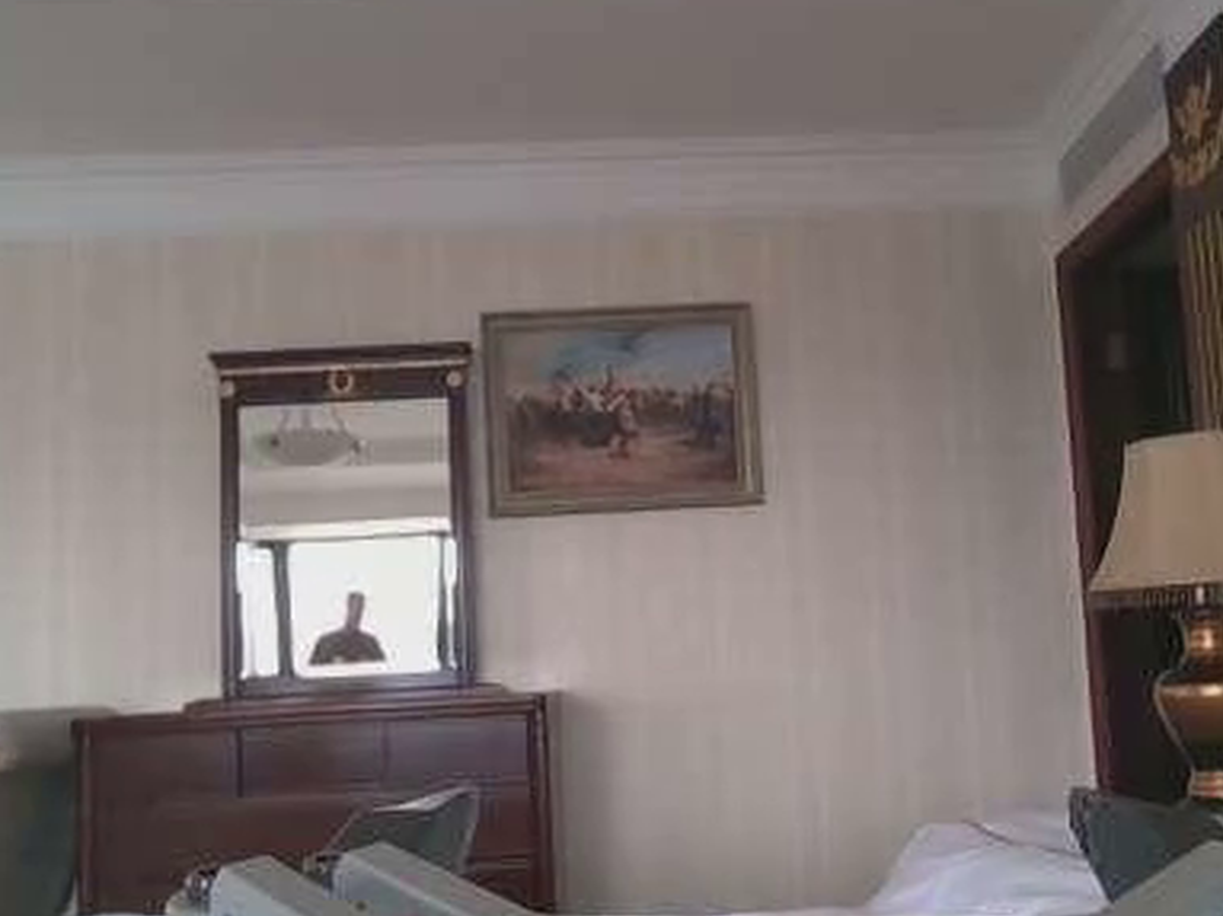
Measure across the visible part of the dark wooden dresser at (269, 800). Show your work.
Real span ≈ 113.2 cm
Edge pixels: (80, 802), (546, 799)
Apparent span = √((546 - 80)² + (802 - 799)²) = 466 px
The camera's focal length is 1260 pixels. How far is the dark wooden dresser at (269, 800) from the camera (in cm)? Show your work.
Depth = focal length · real span / apparent span = 1260 · 113.2 / 466 = 306.1 cm
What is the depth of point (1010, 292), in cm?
383.1
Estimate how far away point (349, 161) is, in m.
3.718
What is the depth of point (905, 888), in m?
1.583
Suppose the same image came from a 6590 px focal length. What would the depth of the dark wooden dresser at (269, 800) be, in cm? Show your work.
Depth = focal length · real span / apparent span = 6590 · 113.2 / 466 = 1600.8 cm
